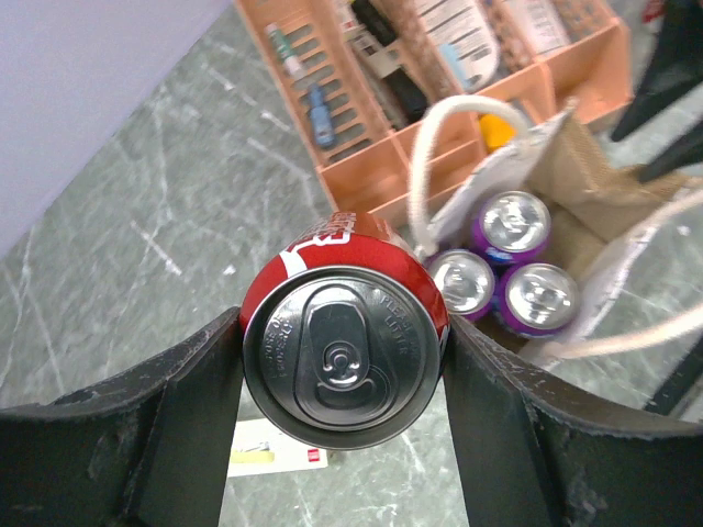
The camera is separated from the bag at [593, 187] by 36.8 cm.
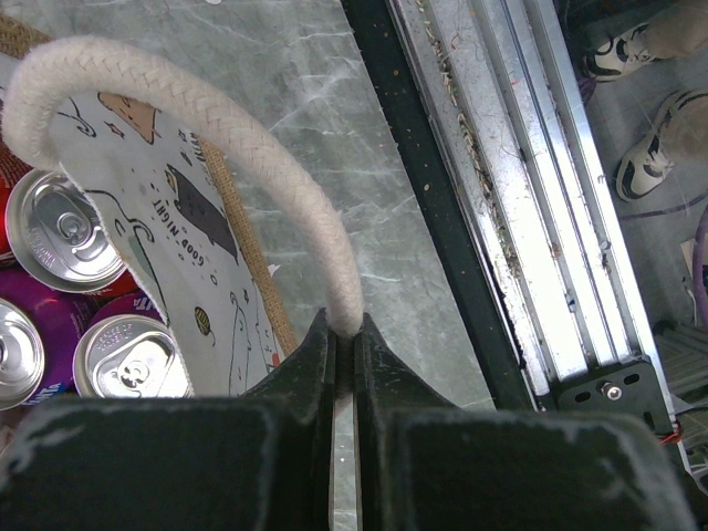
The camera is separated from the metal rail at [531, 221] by 28.7 cm.
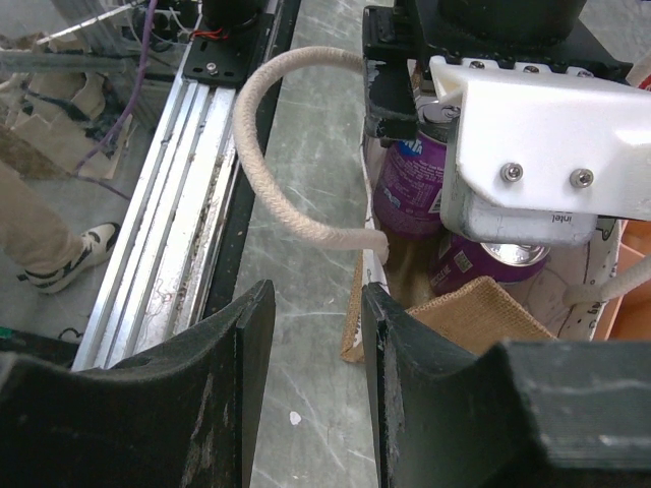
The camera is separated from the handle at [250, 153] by 17.0 cm.
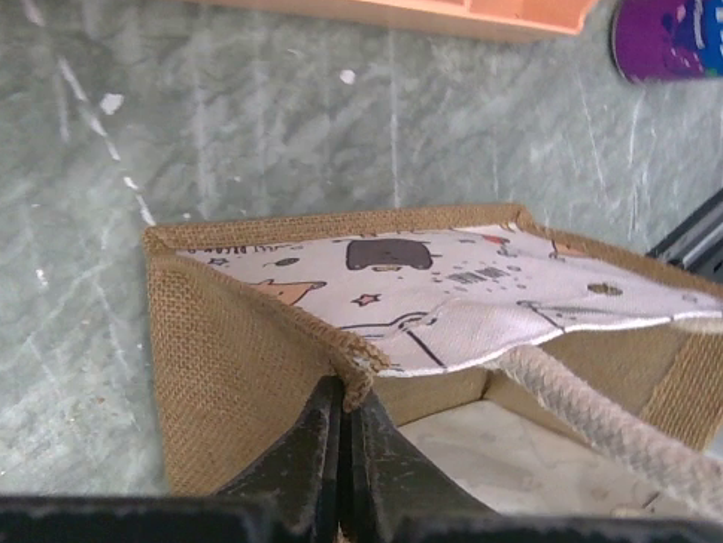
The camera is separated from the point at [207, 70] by 25.1 cm.
